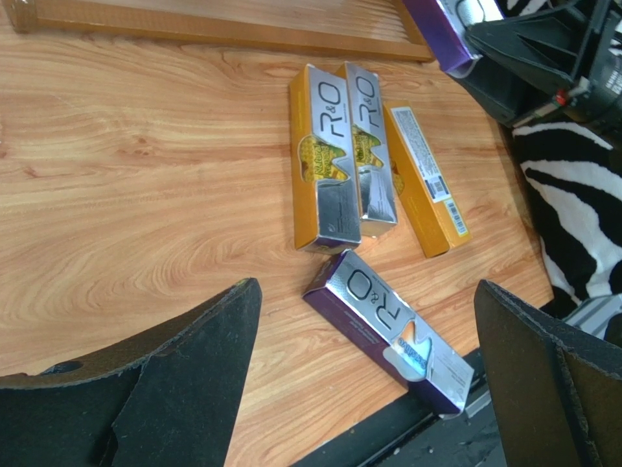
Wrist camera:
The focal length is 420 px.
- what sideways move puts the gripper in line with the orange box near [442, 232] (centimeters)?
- 8.1 cm right
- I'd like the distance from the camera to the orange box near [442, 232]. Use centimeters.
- approx. 47.0 cm
